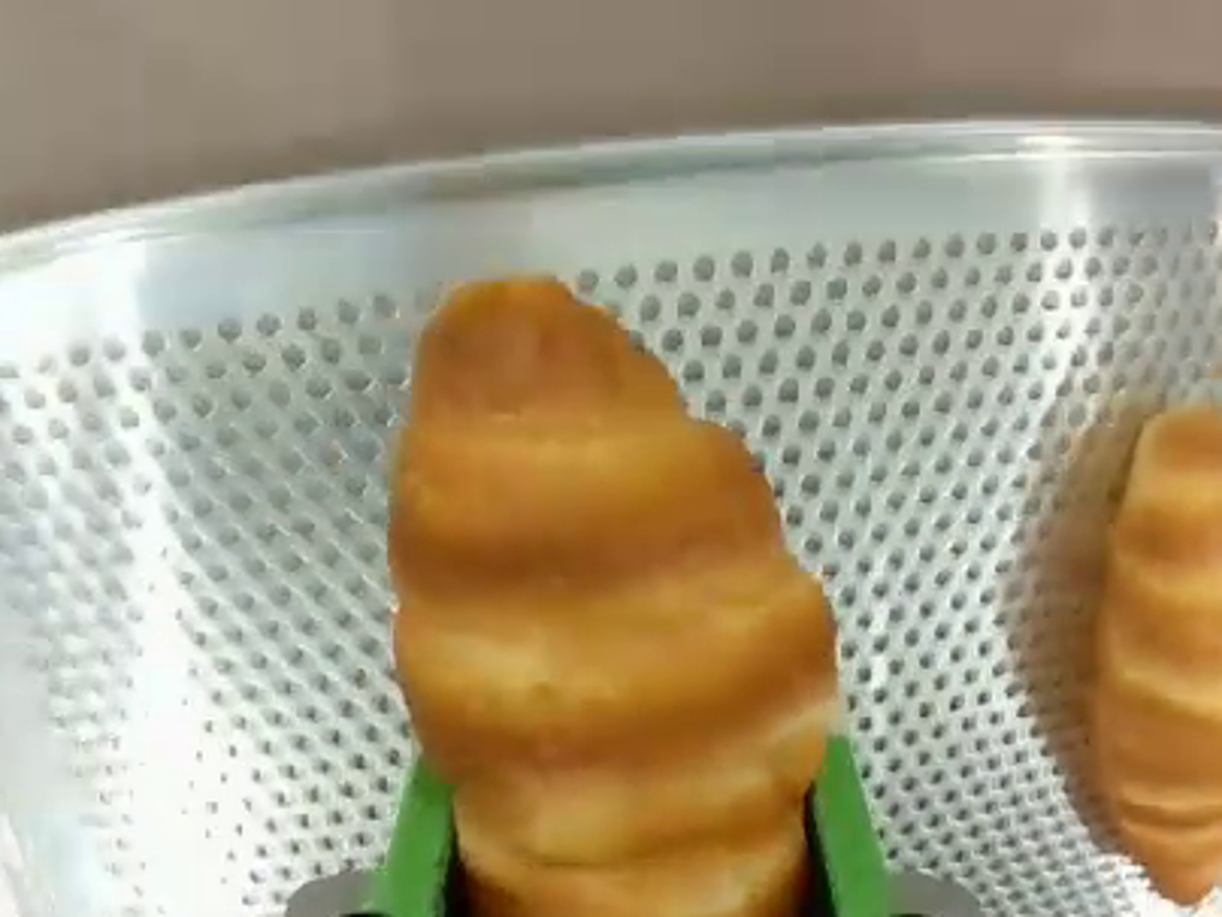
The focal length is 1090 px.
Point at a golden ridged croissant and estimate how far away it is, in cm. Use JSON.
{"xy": [612, 634], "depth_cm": 11.2}
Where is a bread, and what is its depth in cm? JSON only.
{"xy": [1211, 649], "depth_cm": 22.8}
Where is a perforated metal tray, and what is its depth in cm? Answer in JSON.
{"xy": [116, 422], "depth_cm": 20.7}
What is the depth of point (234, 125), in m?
0.195
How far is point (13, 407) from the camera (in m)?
0.202
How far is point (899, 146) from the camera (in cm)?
21.4
